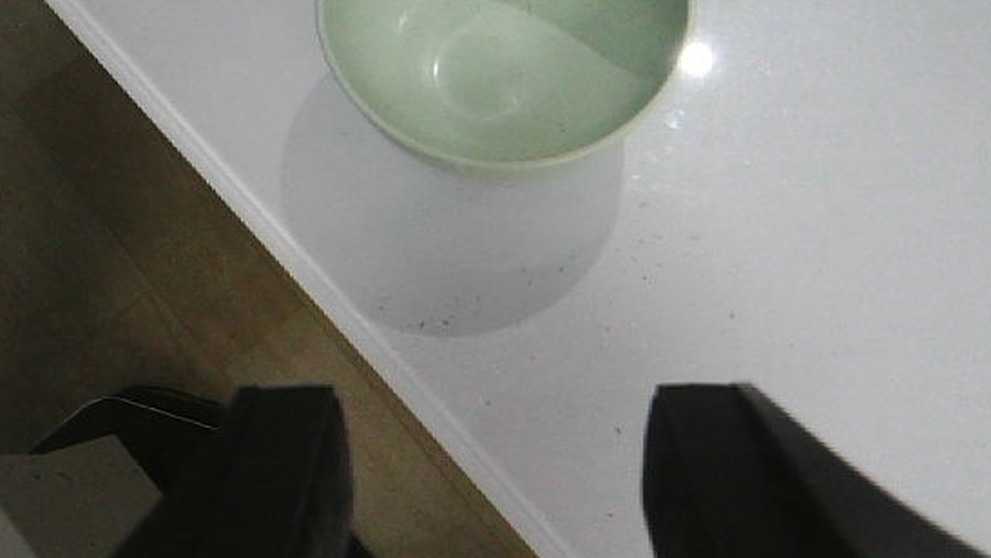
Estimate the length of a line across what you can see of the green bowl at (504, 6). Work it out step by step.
True span ≈ 12.8 cm
Edges: (319, 8), (687, 8)
Span in the image = 687 - 319 = 368 px
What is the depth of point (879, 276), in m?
0.347
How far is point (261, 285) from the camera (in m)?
1.089
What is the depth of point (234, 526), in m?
0.086
